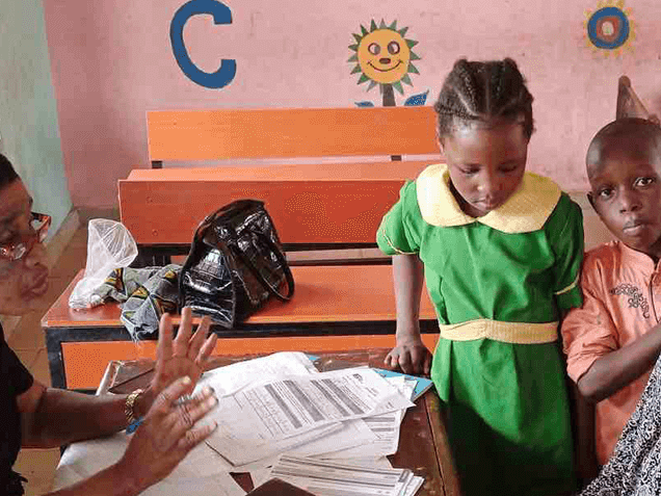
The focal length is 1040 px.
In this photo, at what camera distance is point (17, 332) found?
15.0 ft

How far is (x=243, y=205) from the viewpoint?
10.5ft

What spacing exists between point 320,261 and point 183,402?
125 inches

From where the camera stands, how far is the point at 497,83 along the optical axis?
6.50ft

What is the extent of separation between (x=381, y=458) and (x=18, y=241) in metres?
0.68

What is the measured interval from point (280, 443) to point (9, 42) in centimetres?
423

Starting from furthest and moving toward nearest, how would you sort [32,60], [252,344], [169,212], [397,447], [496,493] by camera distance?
[32,60], [169,212], [252,344], [496,493], [397,447]

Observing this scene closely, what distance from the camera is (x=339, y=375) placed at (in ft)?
6.87

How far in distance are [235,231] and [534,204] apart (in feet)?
3.98

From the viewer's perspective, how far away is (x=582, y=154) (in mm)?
6395

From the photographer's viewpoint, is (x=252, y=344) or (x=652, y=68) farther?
(x=652, y=68)

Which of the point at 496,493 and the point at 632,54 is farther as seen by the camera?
the point at 632,54

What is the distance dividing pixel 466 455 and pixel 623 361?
1.43ft

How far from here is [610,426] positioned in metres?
2.07

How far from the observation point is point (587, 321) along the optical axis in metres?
2.05

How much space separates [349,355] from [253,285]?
0.86 m

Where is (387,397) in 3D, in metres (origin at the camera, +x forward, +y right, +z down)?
(1.98, 0.11, 0.29)

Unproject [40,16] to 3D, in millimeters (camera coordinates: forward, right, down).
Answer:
(6238, -1646, -1312)

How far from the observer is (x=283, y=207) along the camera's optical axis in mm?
3901

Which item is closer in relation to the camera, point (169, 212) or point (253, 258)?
point (253, 258)

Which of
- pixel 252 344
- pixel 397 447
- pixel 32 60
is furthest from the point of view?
pixel 32 60

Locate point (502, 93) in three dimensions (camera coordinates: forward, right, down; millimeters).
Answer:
(1971, 325, -290)

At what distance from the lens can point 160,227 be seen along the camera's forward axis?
3.89 metres
